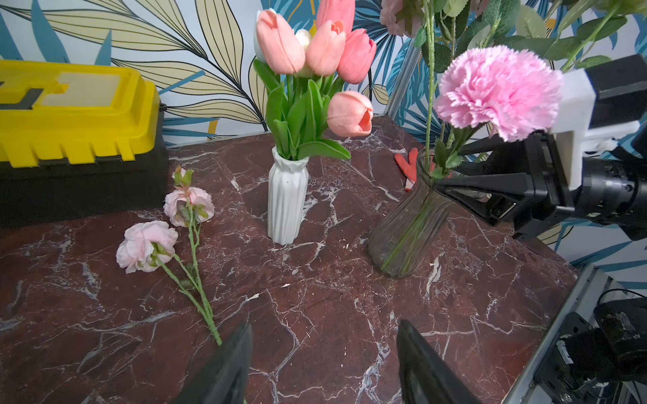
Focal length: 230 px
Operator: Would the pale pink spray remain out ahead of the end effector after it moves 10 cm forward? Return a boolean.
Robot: True
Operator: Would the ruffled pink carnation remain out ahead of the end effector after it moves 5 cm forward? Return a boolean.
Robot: True
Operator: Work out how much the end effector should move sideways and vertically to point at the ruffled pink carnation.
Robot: You'd go 11.4 cm right and 8.1 cm up.
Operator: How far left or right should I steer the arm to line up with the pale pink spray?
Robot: From here, 25.4 cm left.
